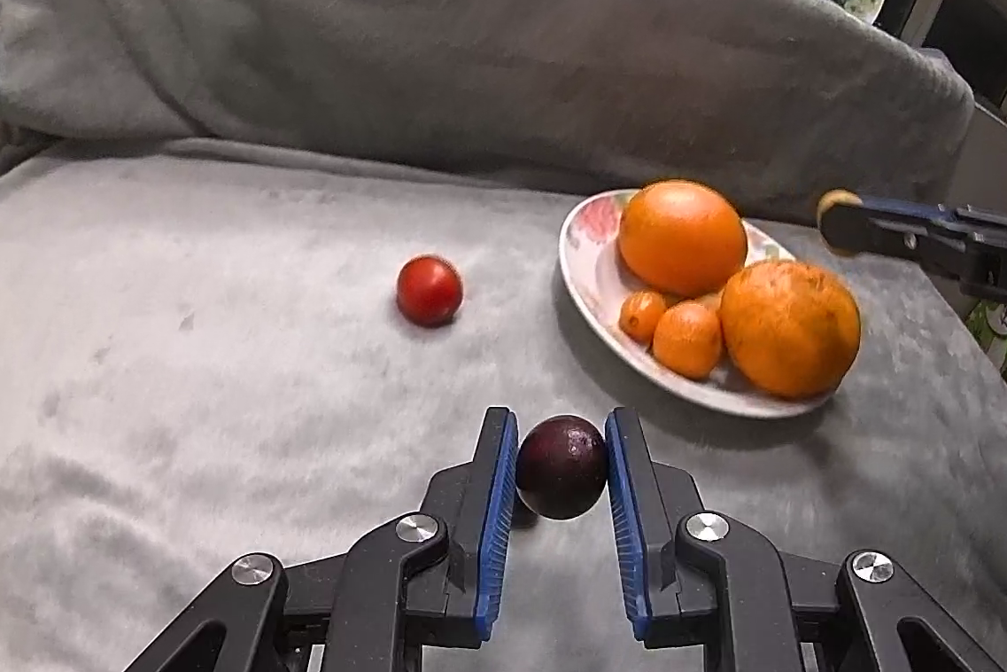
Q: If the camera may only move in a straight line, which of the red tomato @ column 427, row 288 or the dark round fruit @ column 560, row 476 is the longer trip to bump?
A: the red tomato
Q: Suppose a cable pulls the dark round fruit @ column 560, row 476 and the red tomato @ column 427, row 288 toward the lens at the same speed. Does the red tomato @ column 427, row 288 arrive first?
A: no
